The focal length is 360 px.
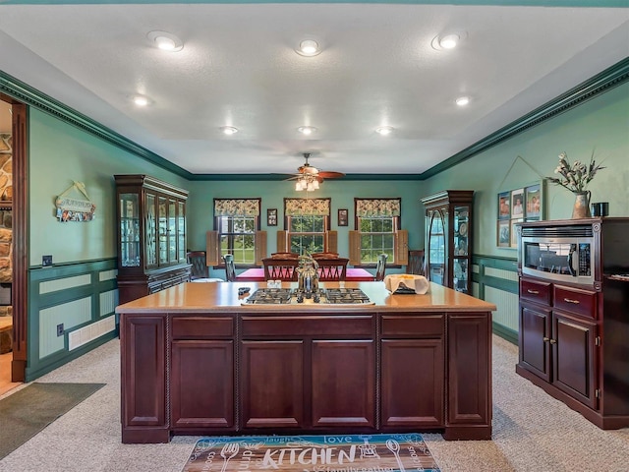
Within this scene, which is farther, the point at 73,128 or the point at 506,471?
the point at 73,128

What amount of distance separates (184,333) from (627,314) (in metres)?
2.97

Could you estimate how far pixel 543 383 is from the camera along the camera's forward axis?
3.01 metres

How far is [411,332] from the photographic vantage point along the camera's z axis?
2242 mm

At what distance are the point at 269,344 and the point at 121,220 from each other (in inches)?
133

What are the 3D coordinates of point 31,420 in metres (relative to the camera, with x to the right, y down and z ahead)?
(-2.04, 1.33, 2.57)

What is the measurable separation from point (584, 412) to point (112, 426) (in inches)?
132

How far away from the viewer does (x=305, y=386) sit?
2248 mm

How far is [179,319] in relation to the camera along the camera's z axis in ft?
7.32

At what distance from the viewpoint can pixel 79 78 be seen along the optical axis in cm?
256

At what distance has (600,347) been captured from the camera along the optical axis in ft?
7.97

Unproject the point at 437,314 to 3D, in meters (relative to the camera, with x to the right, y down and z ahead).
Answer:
(0.77, 0.49, 2.24)

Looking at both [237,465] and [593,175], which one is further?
[593,175]

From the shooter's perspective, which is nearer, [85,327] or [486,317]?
[486,317]

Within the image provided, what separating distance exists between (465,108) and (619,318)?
78.2 inches

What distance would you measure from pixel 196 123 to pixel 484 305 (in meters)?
3.08

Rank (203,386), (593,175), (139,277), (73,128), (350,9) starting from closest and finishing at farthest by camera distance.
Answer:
(350,9), (203,386), (593,175), (73,128), (139,277)

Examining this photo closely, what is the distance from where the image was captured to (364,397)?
2252 mm

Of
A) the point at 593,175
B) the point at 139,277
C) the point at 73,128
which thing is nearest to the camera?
the point at 593,175

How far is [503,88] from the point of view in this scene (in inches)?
109

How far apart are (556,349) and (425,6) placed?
106 inches

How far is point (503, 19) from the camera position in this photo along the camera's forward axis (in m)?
1.91

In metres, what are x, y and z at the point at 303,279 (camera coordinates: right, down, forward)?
(-0.08, 0.33, 2.67)
